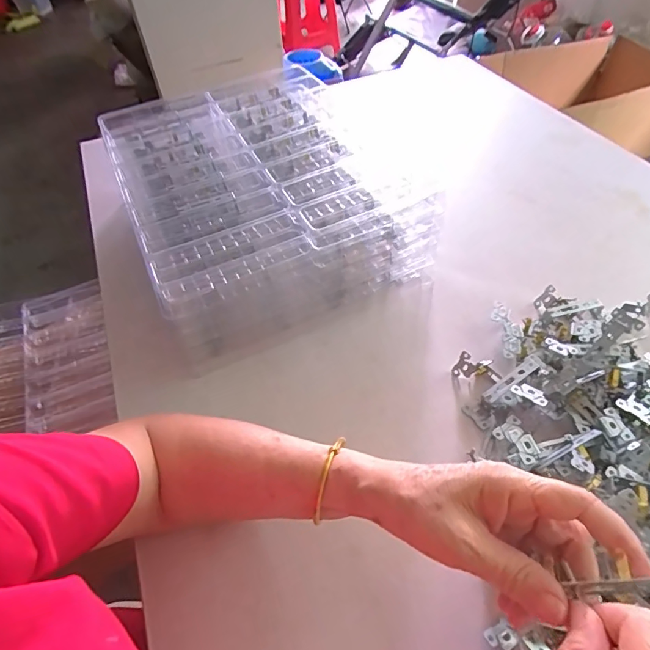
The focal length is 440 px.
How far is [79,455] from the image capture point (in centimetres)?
31.0

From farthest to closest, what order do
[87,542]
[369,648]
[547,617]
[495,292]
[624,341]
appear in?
[495,292] → [624,341] → [369,648] → [87,542] → [547,617]

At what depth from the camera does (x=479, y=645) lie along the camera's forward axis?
341 millimetres

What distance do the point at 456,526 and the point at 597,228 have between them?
1.947 ft

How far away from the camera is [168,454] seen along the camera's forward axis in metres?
0.364

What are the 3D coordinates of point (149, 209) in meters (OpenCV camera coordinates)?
(-0.220, -0.145, 0.554)

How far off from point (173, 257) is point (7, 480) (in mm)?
291

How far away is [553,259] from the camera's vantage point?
64.9cm

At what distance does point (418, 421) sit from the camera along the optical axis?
0.478 m

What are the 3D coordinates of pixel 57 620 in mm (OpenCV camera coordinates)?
(-145, 160, 240)

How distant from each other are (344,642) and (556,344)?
0.363 m

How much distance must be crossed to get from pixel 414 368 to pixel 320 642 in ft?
0.940

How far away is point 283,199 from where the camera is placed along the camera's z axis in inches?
21.36

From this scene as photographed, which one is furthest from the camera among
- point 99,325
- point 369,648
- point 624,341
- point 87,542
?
point 99,325

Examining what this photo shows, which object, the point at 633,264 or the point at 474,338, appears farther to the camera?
the point at 633,264

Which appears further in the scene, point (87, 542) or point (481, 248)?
point (481, 248)

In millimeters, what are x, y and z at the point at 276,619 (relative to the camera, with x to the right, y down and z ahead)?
(-40, 245, 369)

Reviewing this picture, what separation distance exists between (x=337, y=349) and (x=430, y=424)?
13.8cm

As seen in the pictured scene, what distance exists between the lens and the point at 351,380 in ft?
1.643

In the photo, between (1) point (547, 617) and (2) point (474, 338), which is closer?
(1) point (547, 617)

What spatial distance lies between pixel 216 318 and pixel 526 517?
35.2cm

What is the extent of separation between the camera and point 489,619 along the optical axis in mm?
352

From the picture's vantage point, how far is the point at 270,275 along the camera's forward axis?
1.626 feet
